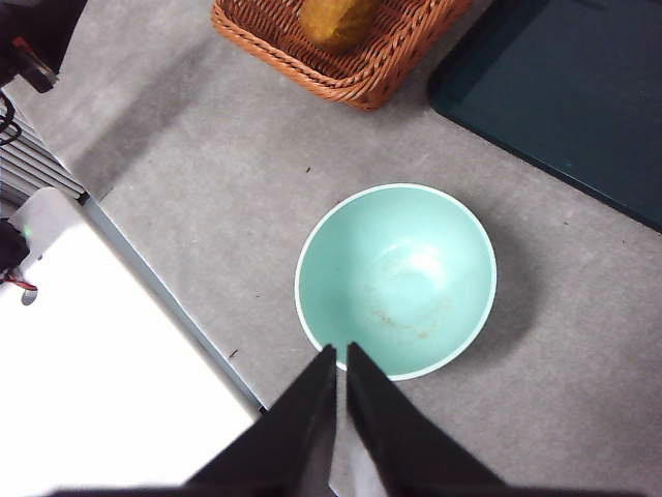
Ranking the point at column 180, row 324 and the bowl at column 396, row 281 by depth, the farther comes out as the point at column 180, row 324.
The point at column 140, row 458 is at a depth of 13.5 inches.
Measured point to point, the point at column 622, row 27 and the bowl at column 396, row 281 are 9.6 inches apart.
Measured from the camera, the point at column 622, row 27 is 13.2 inches away.
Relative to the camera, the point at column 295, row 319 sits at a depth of 13.6 inches.
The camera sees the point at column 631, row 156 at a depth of 11.9 inches.
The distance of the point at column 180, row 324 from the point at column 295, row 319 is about 4.0 inches.
